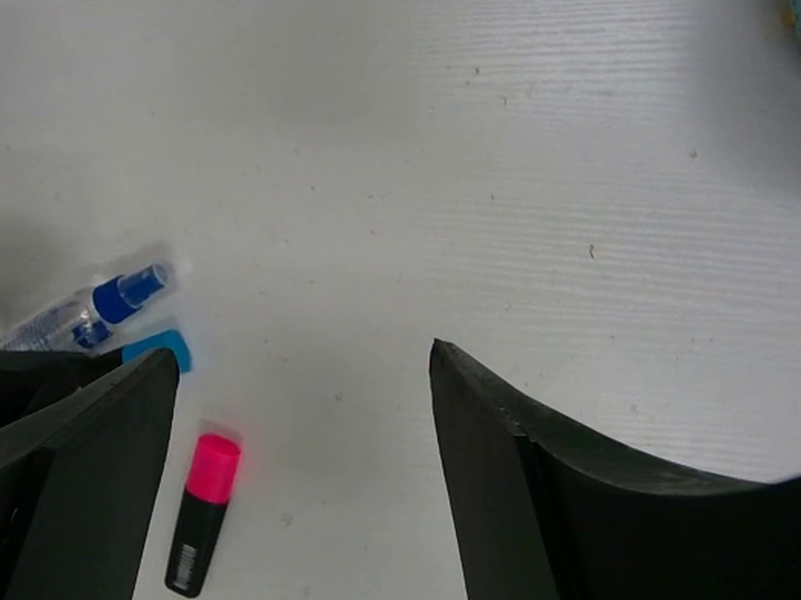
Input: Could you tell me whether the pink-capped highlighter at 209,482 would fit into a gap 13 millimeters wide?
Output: no
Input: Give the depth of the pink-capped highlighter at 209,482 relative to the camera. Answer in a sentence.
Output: The range from the camera to the pink-capped highlighter at 209,482 is 13.3 inches.
